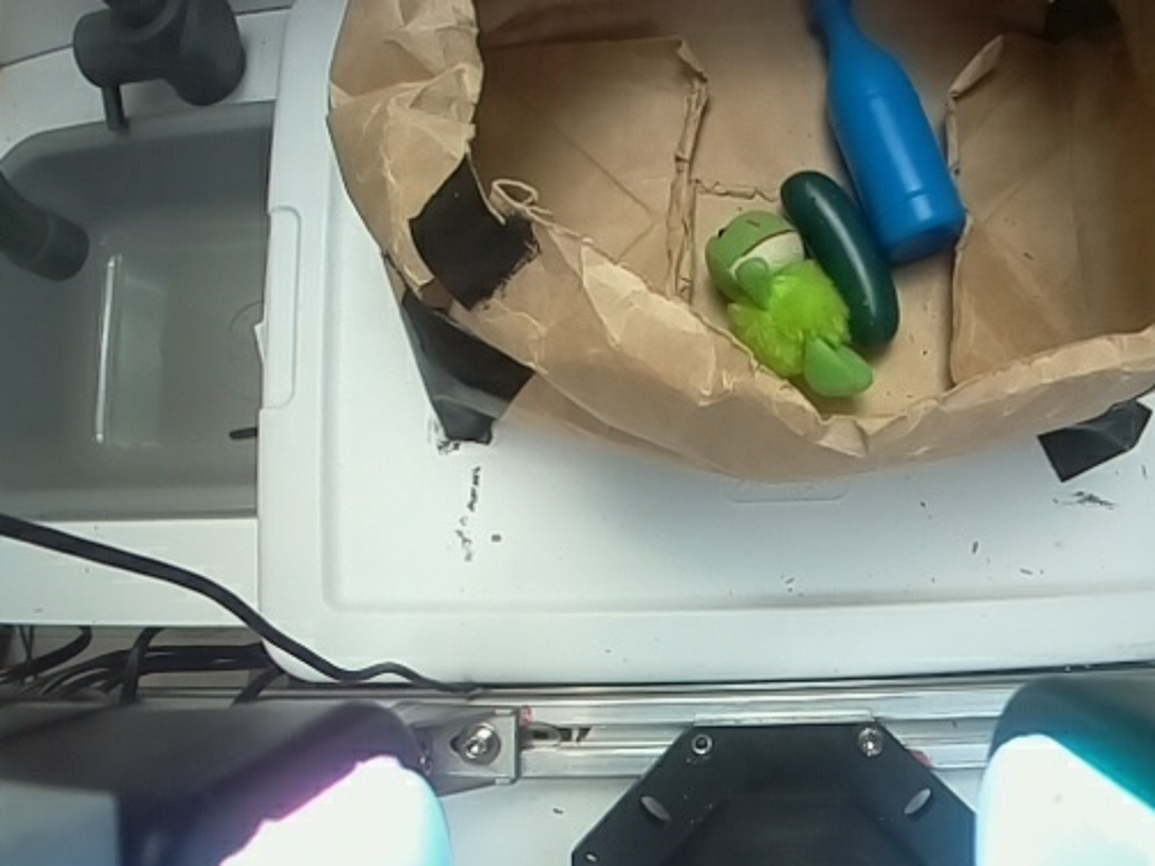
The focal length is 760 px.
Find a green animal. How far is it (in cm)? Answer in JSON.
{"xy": [788, 311], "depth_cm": 26.2}
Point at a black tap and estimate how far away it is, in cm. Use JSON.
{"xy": [159, 31], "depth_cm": 27.9}
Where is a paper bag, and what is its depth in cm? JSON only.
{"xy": [563, 95], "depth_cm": 29.9}
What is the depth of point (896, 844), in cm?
24.0
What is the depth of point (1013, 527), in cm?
28.4
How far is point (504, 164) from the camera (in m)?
0.30
